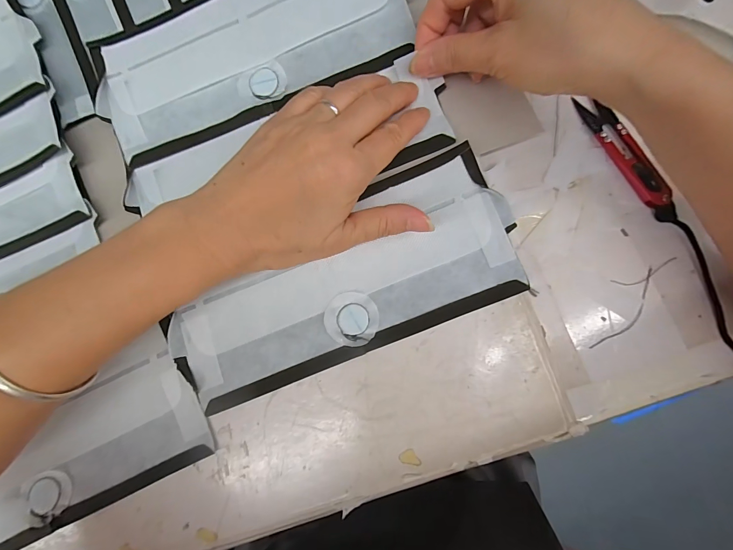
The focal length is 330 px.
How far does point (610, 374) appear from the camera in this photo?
23.3 cm

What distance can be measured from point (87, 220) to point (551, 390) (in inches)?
13.47

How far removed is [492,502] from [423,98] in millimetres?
310

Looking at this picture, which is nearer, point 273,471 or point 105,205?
point 273,471

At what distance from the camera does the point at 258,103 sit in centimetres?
24.3

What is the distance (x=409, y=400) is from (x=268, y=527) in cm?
12.2

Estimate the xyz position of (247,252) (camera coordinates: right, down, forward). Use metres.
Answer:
(-0.066, -0.012, 0.182)

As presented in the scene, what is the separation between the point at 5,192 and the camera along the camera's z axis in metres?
0.241

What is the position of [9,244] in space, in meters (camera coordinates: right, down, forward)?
(-0.259, -0.022, 0.239)

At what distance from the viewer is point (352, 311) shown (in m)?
0.224

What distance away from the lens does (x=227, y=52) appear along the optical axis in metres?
0.245

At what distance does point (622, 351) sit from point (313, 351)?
0.719ft

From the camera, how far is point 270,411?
0.734 feet

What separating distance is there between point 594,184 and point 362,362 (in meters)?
0.218

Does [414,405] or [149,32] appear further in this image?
[149,32]

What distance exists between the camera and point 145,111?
245 mm

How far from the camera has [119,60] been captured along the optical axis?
0.250 metres

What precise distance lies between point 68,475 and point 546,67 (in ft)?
1.283

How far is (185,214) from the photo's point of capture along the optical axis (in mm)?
172

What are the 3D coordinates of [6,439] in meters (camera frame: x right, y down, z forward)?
(-0.177, 0.081, 0.162)

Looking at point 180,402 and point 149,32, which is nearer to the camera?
point 180,402
